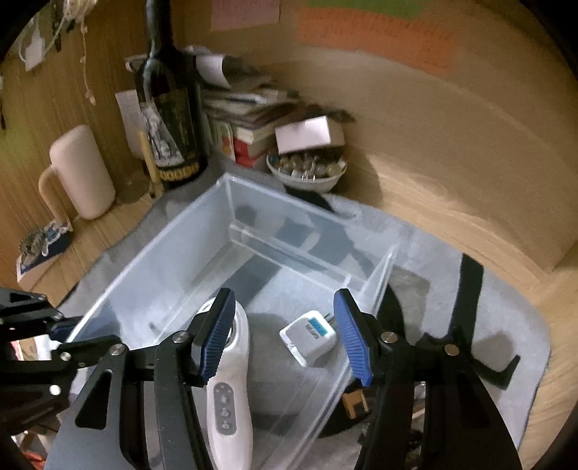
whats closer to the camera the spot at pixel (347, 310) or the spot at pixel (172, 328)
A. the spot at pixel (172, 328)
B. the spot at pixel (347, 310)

B

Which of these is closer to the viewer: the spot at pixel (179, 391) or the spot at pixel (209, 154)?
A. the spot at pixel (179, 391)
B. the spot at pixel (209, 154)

A

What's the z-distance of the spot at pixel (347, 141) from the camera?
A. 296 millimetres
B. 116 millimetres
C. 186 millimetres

A

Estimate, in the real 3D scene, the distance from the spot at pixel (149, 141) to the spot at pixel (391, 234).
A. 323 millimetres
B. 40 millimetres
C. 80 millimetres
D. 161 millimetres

A

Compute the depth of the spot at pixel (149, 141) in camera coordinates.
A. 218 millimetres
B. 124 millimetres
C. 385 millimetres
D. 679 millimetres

A

